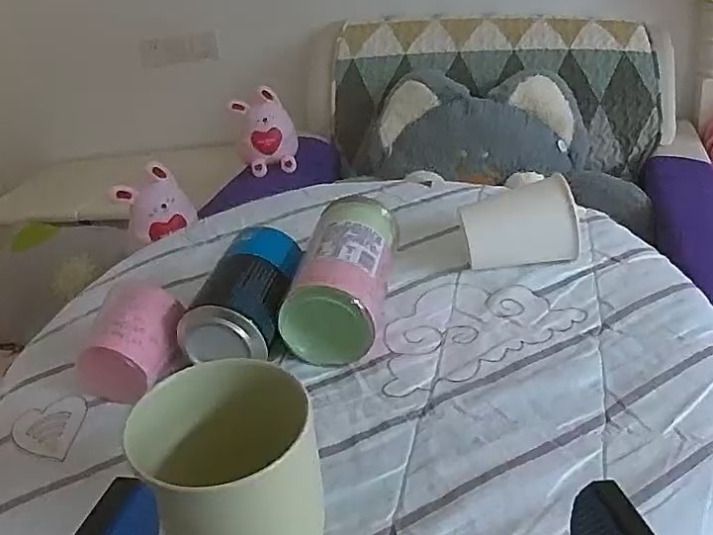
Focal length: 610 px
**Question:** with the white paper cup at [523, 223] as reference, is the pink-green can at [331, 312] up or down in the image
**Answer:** Down

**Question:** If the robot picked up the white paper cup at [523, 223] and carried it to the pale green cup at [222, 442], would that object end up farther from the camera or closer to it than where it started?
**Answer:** Closer

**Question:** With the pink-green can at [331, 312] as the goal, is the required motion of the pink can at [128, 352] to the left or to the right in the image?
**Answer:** Right

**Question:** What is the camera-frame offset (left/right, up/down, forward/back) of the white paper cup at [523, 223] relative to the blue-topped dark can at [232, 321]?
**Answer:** Right: 206 millimetres, up: 76 millimetres, forward: 67 millimetres

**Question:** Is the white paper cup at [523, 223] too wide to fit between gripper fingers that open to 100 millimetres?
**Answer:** Nope

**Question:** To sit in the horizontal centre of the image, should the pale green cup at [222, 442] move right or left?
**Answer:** Right

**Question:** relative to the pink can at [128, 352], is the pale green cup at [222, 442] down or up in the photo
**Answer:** Down

